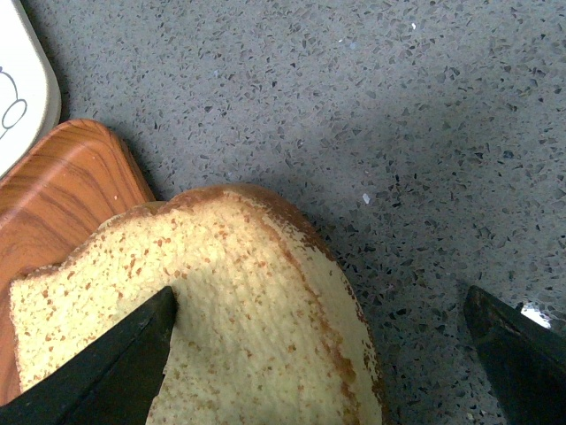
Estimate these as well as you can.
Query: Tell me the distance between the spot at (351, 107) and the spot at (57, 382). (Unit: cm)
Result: approximately 11.4 centimetres
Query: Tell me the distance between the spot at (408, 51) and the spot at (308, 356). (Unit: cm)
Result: approximately 10.5 centimetres
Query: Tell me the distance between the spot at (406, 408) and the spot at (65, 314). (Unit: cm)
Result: approximately 11.9 centimetres
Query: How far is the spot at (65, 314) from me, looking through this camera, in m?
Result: approximately 0.125 metres
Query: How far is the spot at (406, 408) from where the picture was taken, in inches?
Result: approximately 4.2 inches
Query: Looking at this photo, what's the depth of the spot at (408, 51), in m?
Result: approximately 0.122 metres
